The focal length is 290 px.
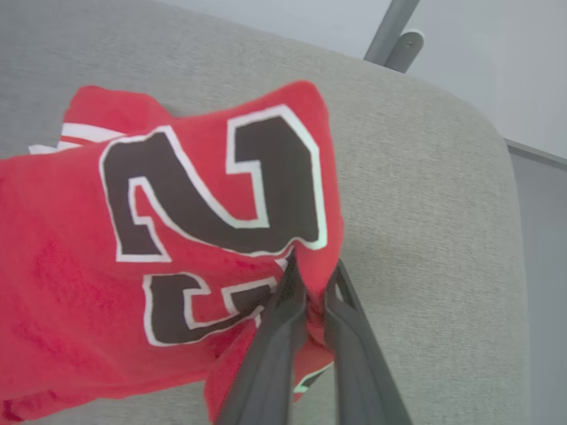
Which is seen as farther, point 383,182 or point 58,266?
point 383,182

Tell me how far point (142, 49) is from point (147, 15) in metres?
0.04

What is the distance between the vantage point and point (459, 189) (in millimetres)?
258

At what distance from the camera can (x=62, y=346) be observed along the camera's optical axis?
146 millimetres

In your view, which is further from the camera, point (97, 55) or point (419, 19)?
point (419, 19)

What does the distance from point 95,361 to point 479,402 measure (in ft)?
0.82

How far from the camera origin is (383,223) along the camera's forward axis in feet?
0.75

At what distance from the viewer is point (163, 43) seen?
246mm

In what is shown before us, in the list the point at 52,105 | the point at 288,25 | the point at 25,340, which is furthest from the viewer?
the point at 288,25

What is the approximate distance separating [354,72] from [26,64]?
26.6cm

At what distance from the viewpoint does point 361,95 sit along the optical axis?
0.27 metres

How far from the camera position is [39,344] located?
145mm

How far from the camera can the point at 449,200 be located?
25.1 cm

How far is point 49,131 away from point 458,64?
64.6 centimetres

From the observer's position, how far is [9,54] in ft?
0.72

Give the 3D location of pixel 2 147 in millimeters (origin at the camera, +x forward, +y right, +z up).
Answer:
(193, -180, 42)

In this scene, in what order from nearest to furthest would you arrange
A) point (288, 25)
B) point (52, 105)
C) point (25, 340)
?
point (25, 340) → point (52, 105) → point (288, 25)

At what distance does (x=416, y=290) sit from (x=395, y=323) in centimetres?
3.2

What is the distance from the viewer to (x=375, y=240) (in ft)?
0.73

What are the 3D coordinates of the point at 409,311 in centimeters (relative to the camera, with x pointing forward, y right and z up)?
(21.3, 9.6, -7.6)

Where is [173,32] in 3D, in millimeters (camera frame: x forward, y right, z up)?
(254, -94, 154)

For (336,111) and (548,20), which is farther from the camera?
(548,20)

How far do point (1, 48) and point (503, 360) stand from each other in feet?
1.46
